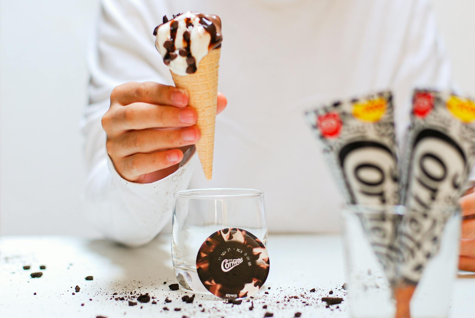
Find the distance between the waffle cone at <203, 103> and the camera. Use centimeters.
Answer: 57.1
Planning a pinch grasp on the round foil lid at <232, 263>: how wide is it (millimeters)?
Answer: 60
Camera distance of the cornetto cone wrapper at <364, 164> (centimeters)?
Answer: 42.4
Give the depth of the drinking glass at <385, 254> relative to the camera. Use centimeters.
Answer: 41.9
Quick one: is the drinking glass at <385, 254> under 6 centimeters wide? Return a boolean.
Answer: false
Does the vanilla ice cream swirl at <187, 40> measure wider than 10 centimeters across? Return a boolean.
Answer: false
